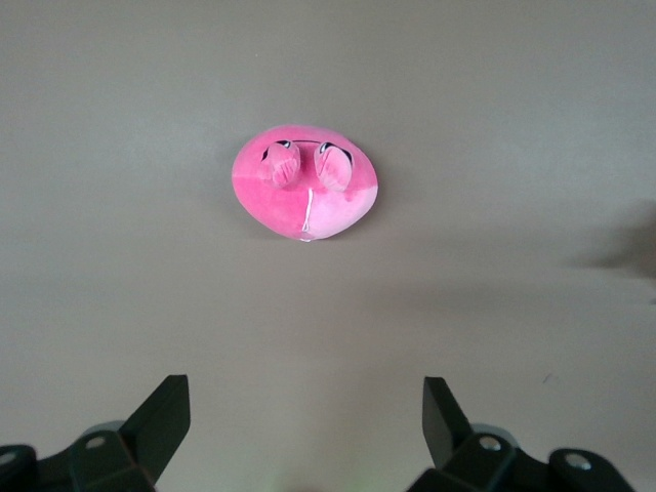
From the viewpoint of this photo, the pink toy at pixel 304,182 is 45.5 centimeters away.
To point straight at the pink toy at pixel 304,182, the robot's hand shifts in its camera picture up.
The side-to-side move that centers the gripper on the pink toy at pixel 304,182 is 2.0 centimeters left.
